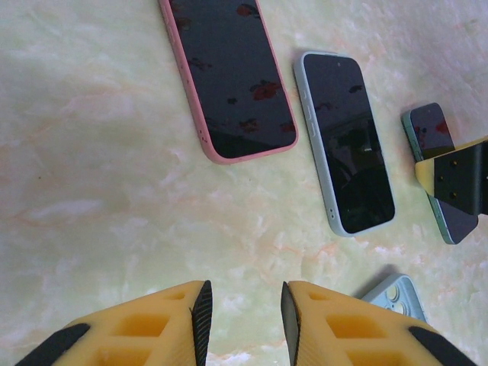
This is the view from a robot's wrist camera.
In a Ken Burns effect going from the blue-edged phone at pixel <347, 145> to the pink-cased phone at pixel <229, 76>, does the view drift right or left?
left
From the camera's view, which of right or left makes the statement 'the pink-cased phone at pixel <229, 76> lies to the ___ of the blue-edged phone at pixel <347, 145>' true?
left
